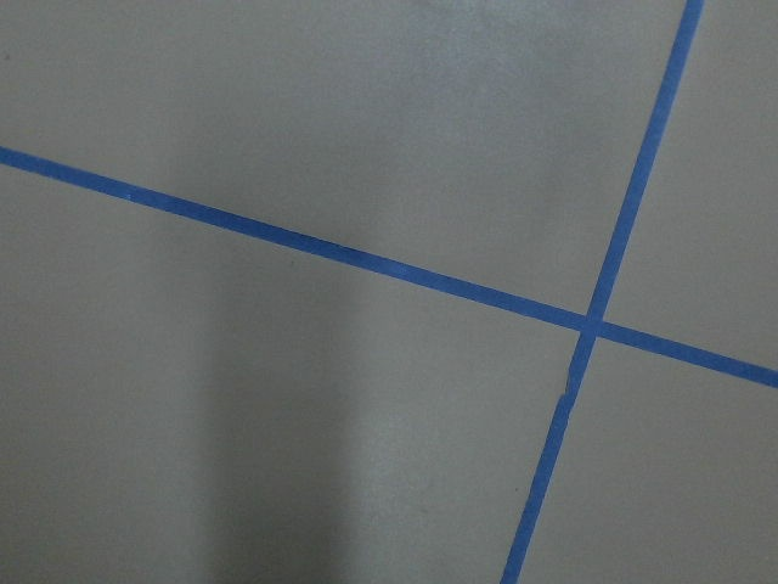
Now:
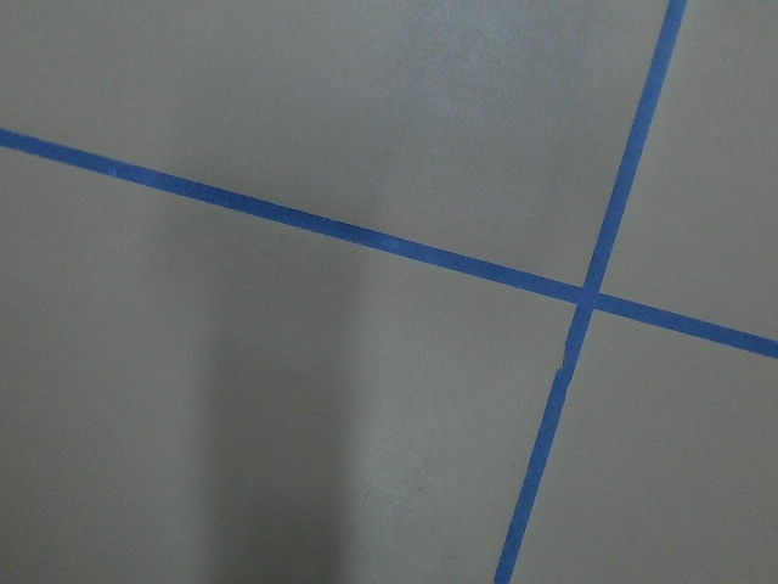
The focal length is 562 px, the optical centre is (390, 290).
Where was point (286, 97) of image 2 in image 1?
[296, 122]
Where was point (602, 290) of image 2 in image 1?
[605, 318]
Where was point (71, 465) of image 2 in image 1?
[76, 484]
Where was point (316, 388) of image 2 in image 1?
[323, 411]
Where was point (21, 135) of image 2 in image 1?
[26, 154]
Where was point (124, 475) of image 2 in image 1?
[130, 494]
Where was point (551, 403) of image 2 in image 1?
[553, 427]
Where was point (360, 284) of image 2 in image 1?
[368, 309]
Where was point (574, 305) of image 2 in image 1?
[578, 333]
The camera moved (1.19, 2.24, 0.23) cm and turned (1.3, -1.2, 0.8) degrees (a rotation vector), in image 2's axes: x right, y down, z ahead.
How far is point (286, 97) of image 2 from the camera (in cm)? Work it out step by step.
In image 1: (296, 122)
Lens distortion: small
Without the rotation = (296, 122) rotated by (-1.3, 1.2, -0.8) degrees = (306, 138)
Parallax in y = 138 - 97 = 41 px
Pixels from centre = 138 - 290 = -152 px
Depth = (focal length × move down - pixels from centre × move ahead) / parallax = (562 × 2.24 - (-152) × 0.23) / 41 = (1258.88 - (-34.96)) / 41 = 1293.84 / 41 = 31.6 cm
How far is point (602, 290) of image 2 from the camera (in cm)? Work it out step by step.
In image 1: (605, 318)
Lens distortion: small
Without the rotation = (605, 318) rotated by (-1.3, 1.2, -0.8) degrees = (619, 328)
Parallax in y = 328 - 290 = 38 px
Pixels from centre = 328 - 290 = 38 px
Depth = (focal length × move down - pixels from centre × move ahead) / parallax = (562 × 2.24 - 38 × 0.23) / 38 = (1258.88 - 8.74) / 38 = 1250.14 / 38 = 32.9 cm
